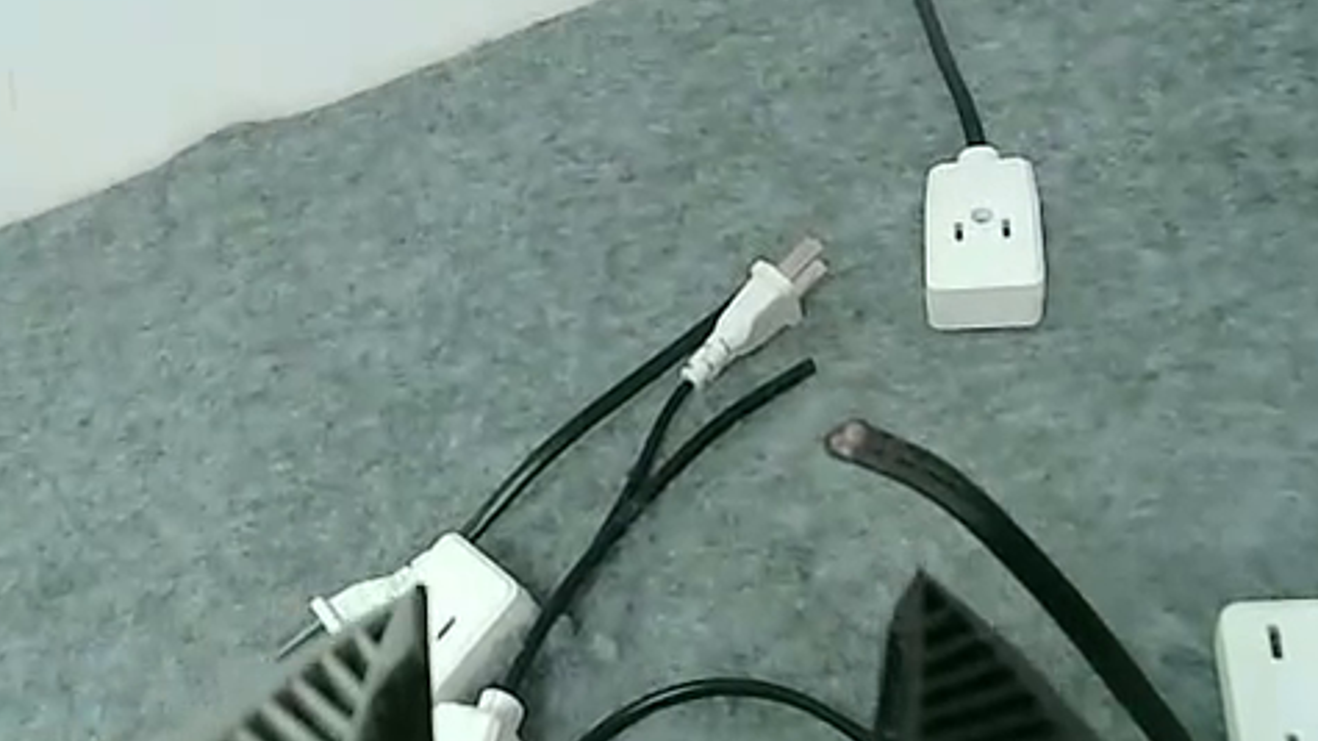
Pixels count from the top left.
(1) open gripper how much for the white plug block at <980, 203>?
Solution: 2.9 centimetres
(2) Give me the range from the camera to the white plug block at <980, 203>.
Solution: 34.3 centimetres
